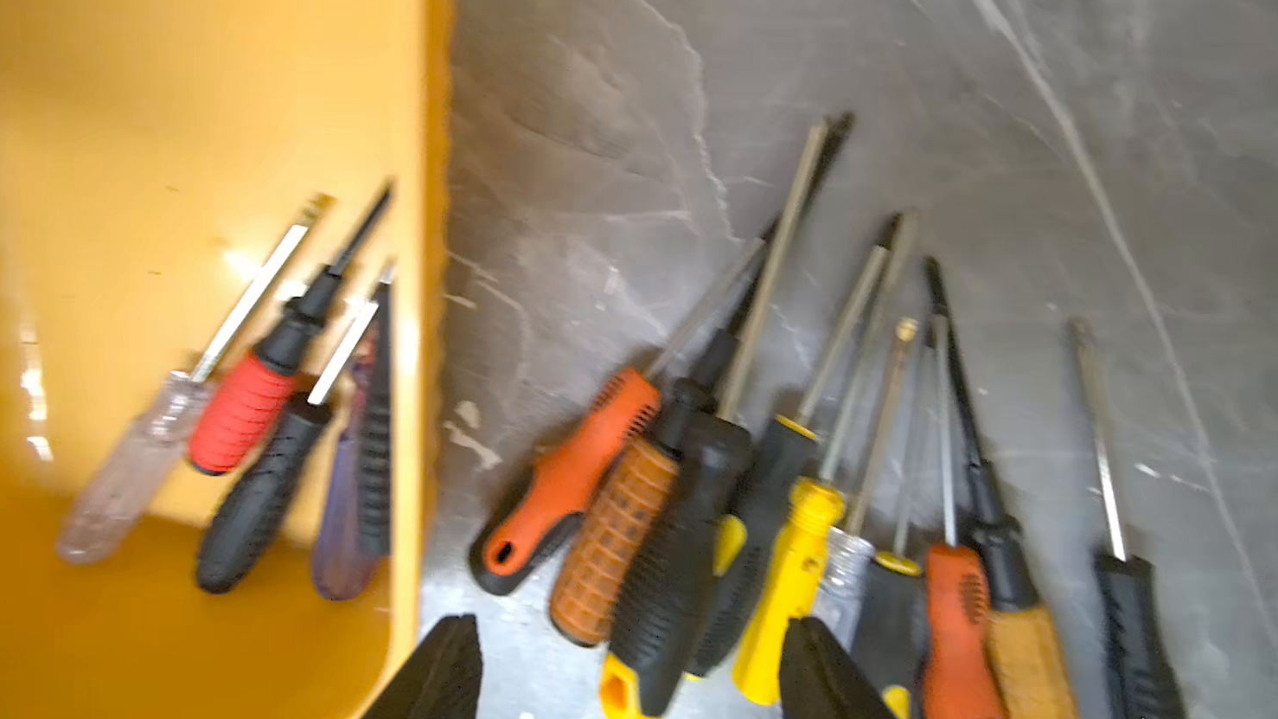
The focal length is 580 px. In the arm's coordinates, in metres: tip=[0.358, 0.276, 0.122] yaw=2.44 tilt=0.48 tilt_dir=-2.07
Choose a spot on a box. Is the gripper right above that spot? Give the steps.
Box: pixel (143, 271)
Going straight down, the gripper lands at: (643, 488)
Gap right in the picture ≈ -0.167 m
Gap up in the picture ≈ 0.064 m
Picture right, in the arm's axes = (cos(yaw), sin(yaw)) = (cos(2.44), sin(2.44)) = (-0.764, 0.645)
Picture up, in the arm's axes = (-sin(yaw), cos(yaw)) = (-0.645, -0.764)
Move = gap right * picture right + gap up * picture up = -0.167 * (-0.764, 0.645) + 0.064 * (-0.645, -0.764) = (0.086, -0.157) m
Goal = tip + move = (0.358, 0.276) + (0.086, -0.157) = (0.444, 0.119) m
Length of the move = sqrt(0.086^2 + (-0.157)^2) = 0.179 m
Lined up (within 0.02 m)? 0.179 >= 0.02, so no
